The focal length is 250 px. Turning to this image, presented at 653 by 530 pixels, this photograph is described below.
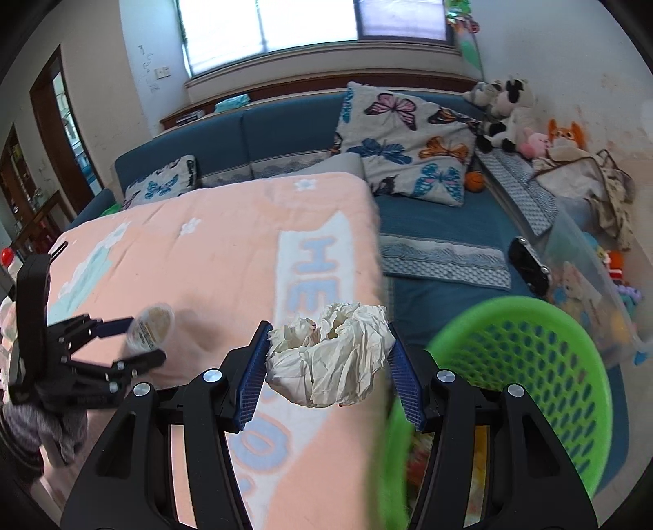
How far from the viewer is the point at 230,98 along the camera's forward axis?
3.614 ft

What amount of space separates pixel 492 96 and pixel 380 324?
119.6 centimetres

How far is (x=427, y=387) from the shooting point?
2.87 inches

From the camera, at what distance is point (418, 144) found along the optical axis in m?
0.861

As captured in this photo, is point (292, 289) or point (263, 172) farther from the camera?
point (263, 172)

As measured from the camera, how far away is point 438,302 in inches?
22.21

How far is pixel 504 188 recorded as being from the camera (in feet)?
2.399

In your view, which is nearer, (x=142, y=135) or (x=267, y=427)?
(x=267, y=427)

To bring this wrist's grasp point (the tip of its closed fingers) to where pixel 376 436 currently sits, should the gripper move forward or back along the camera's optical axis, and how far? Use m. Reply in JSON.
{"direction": "forward", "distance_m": 0.027}

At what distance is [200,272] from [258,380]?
25.7 cm

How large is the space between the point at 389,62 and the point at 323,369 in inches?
72.88

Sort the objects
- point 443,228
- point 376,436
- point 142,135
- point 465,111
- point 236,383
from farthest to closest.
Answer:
point 142,135
point 465,111
point 443,228
point 376,436
point 236,383

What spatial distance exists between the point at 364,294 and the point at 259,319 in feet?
0.359

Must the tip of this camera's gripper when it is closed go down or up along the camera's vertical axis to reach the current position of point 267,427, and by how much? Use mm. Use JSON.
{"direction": "down", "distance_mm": 97}

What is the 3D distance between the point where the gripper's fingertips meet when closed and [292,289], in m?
0.144

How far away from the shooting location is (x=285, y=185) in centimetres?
42.5

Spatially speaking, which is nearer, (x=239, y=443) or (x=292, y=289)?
(x=239, y=443)

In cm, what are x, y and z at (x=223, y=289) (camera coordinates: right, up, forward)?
(-12.3, -3.2, 27.7)

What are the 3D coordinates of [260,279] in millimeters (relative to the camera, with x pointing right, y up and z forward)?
(-79, -19, 282)

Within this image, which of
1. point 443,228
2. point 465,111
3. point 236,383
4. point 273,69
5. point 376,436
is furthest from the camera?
point 273,69

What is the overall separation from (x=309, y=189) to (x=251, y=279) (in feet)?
0.641

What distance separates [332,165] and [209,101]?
1.018 meters

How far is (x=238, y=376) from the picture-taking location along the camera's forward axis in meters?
0.076

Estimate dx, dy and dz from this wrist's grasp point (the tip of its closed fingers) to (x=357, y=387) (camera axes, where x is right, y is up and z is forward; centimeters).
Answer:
(1.0, -1.4, -3.7)

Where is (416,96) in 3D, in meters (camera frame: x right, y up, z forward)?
(0.378, 0.713, 0.859)

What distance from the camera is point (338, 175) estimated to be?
1.406 ft

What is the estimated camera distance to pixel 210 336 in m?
0.233
